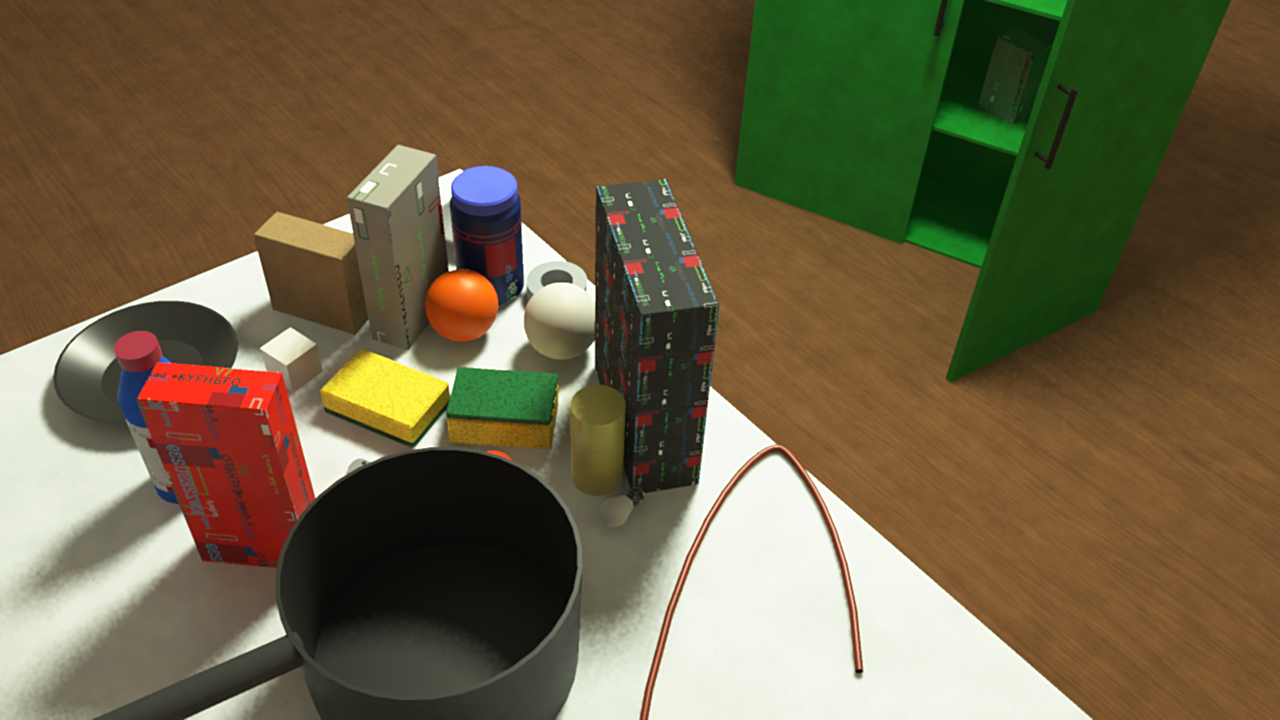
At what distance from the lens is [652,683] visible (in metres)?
0.809

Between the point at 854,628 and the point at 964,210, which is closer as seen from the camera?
the point at 854,628

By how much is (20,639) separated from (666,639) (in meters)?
0.471

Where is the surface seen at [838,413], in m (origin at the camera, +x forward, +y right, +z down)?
(2.181, 0.383, 0.103)

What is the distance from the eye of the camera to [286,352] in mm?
993

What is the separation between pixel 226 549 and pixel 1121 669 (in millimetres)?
1480

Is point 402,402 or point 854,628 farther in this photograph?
point 402,402

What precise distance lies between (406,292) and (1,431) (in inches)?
14.16

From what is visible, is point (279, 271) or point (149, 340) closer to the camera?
point (149, 340)

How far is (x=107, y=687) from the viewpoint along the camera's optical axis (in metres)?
0.799

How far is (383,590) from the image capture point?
0.859m

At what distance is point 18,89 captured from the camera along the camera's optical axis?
113.51 inches

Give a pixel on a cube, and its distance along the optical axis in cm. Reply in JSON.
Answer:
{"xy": [292, 358], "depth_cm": 98.8}

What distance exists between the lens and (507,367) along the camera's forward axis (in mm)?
1038

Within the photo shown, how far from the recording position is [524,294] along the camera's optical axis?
1.110 metres

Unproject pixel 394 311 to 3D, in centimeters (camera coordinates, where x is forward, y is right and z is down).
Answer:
(101.7, -22.1, -4.4)

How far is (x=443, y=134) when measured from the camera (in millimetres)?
2806

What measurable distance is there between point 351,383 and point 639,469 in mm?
266
